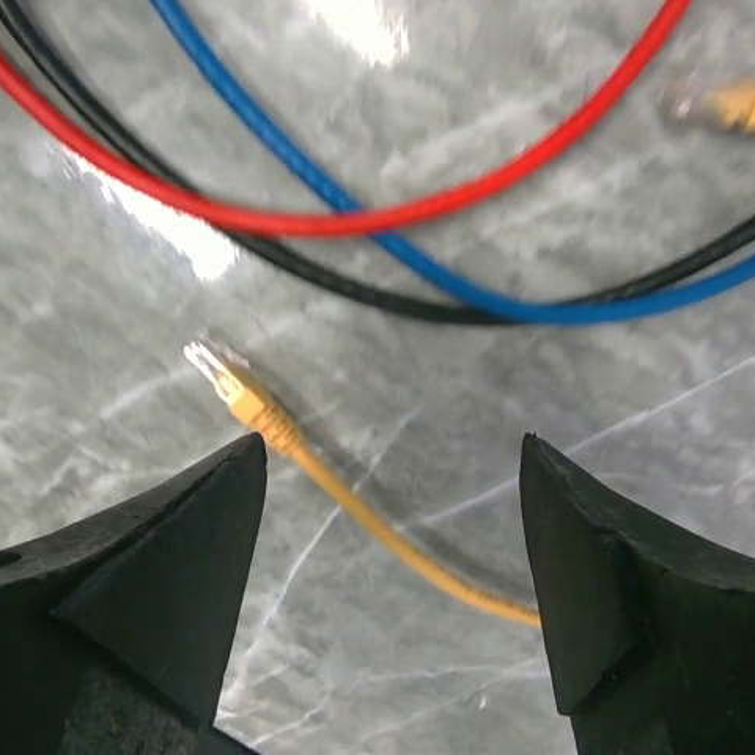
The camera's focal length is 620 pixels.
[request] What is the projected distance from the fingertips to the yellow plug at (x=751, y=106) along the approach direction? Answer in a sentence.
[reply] Moving straight along its axis, the tool tip reaches the level of the yellow plug at (x=751, y=106) after 8.8 centimetres.
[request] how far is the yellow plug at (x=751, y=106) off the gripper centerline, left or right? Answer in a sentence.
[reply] Compared with the fingertips, the yellow plug at (x=751, y=106) sits off to the side by 10.0 centimetres to the right.
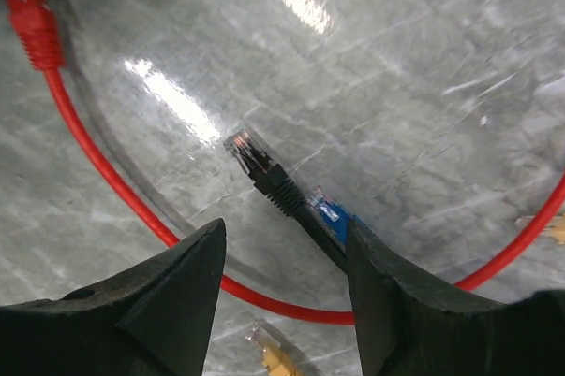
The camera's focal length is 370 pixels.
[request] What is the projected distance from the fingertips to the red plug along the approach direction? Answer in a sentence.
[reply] Moving straight along its axis, the tool tip reaches the level of the red plug after 5.8 centimetres.
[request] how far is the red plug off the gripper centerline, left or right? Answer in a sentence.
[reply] Compared with the fingertips, the red plug sits off to the side by 9.8 centimetres to the left.
